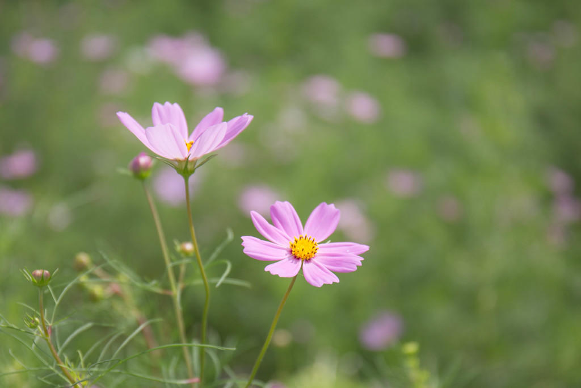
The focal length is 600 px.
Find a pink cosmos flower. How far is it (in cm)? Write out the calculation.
Location: (178, 134)
Opposite edges: (121, 122), (241, 131)
Apparent span = √((241 − 121)² + (131 − 122)²) = 120 px
Actual span ≈ 5.9 cm
Depth = focal length × actual span ÷ apparent span = 600 × 5.9 ÷ 120 = 29.5 cm
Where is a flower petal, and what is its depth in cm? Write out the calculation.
Location: (342, 248)
Opposite edges: (319, 248), (368, 248)
Apparent span = 368 − 319 = 49 px
Actual span ≈ 2.6 cm
Depth = focal length × actual span ÷ apparent span = 600 × 2.6 ÷ 49 = 31.8 cm
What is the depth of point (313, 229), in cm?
31.9
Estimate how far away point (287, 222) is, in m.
0.315
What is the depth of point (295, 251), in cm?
31.1
